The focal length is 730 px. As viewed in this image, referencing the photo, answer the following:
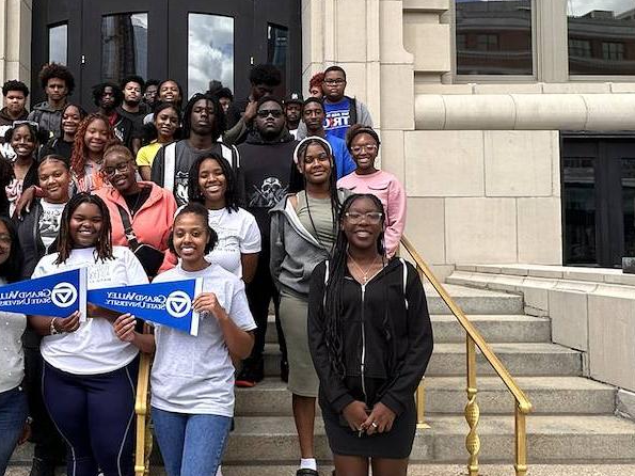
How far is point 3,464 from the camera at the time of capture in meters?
3.62

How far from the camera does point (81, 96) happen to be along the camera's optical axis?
29.5 ft

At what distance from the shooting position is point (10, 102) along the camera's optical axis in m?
6.19

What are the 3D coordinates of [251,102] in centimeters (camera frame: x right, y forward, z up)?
(-62, 670, 125)

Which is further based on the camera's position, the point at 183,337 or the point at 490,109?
the point at 490,109

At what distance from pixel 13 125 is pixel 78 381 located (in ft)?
8.93

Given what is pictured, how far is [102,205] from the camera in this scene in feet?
12.8

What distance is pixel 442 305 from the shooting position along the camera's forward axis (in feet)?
24.4

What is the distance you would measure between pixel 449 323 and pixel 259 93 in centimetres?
274

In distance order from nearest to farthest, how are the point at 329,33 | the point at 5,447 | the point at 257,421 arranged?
the point at 5,447 < the point at 257,421 < the point at 329,33

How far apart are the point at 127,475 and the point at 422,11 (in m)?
7.30

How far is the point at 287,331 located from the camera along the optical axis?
15.7ft

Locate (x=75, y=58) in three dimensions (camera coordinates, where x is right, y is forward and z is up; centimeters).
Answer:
(-312, 895, 233)

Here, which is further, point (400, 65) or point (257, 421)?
point (400, 65)

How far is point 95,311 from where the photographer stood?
3814 millimetres

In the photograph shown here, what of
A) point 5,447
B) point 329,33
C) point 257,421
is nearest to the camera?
point 5,447

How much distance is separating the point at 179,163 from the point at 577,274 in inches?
157

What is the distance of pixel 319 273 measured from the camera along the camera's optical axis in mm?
3981

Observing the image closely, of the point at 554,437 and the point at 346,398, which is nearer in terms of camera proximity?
the point at 346,398

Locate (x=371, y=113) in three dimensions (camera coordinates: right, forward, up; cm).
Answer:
(62, 896, 150)

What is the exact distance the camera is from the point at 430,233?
30.4 feet

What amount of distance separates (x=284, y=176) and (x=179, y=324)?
7.29ft

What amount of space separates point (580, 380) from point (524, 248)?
10.6 ft
